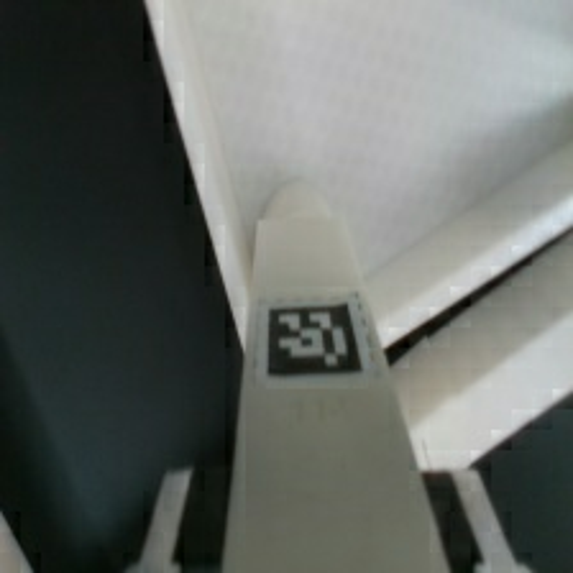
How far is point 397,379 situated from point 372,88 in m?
0.072

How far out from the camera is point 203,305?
0.589 feet

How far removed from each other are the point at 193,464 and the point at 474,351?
0.431 feet

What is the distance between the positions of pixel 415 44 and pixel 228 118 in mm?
77

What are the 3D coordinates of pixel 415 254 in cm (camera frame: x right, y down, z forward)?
(5.4, -0.7, 17.4)

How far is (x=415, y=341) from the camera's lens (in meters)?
0.188

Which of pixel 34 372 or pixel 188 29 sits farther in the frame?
pixel 34 372

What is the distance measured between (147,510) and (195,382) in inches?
1.87

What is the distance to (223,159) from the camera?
6.44 inches

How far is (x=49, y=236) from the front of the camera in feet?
0.555

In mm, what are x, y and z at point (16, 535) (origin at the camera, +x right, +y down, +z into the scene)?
(-133, 70, 196)

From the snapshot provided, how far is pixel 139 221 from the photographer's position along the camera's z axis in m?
0.170

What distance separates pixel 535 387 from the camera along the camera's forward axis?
6.32 inches

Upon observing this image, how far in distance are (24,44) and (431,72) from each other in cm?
15.8

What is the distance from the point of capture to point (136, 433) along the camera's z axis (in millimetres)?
191

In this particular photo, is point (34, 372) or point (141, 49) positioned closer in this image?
point (141, 49)

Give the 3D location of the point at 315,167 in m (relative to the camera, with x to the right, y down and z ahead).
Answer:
(0.011, -0.027, 0.169)

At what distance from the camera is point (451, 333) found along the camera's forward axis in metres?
0.180

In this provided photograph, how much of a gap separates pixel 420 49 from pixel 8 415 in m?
0.202

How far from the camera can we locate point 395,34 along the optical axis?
16.1 centimetres
